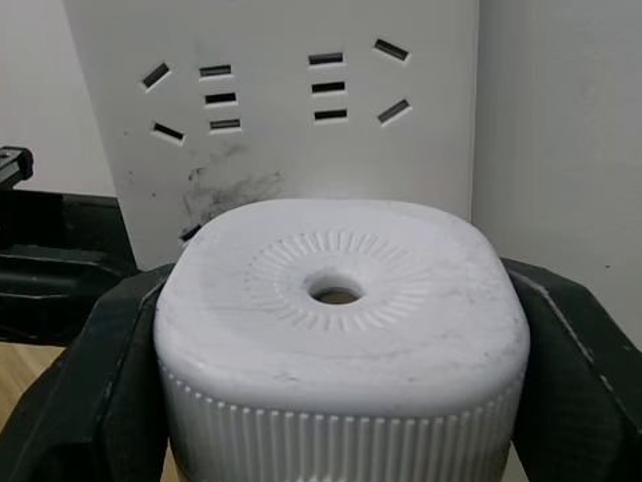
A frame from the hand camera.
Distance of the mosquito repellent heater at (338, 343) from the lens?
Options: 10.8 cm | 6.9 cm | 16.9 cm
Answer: 6.9 cm
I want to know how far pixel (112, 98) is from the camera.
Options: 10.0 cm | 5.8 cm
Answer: 10.0 cm
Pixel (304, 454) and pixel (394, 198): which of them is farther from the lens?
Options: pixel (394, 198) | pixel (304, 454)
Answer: pixel (394, 198)
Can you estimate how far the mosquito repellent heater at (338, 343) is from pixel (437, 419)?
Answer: 1.5 cm.
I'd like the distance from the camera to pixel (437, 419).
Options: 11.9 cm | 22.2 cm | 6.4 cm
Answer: 6.4 cm
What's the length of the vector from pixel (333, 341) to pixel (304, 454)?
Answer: 1.4 cm.
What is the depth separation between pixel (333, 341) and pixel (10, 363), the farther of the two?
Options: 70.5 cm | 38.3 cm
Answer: 38.3 cm
